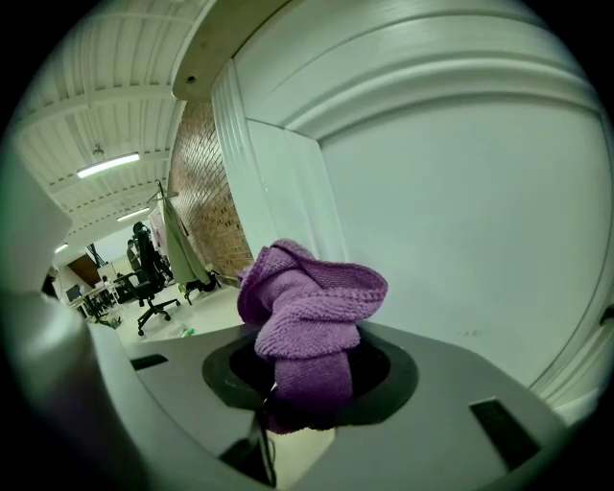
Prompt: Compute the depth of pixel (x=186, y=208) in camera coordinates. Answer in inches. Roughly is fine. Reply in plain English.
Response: 73 inches.

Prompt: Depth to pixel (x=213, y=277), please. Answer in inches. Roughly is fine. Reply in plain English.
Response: Estimated at 66 inches.

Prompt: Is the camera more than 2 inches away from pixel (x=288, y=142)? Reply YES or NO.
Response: YES.

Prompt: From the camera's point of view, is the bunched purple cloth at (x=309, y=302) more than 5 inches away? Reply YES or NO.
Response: NO.

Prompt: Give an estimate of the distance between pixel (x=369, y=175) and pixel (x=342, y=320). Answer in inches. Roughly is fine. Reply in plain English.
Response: About 3 inches apart.

